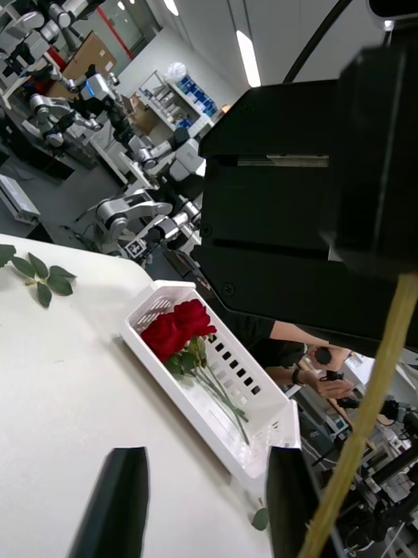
Which has the lower depth value, point (216,521) or the loose green leaf sprig at (38,281)?
=> point (216,521)
What depth does the camera see point (76,474) at (millimetres)? Digits only.
=> 350
Which is closer to the camera if you compare point (189,71) and point (265,57)?
=> point (265,57)
Please identify which of point (4,406) and point (47,363) is nearest the camera.
=> point (4,406)
